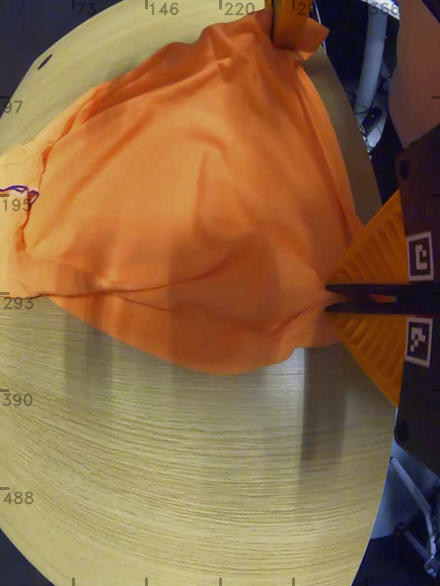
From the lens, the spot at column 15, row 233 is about 20.1 centimeters away.
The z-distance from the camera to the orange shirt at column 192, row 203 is 16.9 centimeters.
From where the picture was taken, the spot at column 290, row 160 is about 16.7 centimeters away.
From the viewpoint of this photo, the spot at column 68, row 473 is 16.2 centimeters away.
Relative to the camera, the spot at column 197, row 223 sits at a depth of 16.6 centimeters.
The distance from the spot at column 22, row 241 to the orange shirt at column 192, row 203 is 19.9 centimeters.
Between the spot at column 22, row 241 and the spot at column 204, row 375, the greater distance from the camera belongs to the spot at column 22, row 241.
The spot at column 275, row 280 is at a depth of 14.9 centimeters.
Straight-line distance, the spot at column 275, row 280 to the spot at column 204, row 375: 7.2 centimeters.
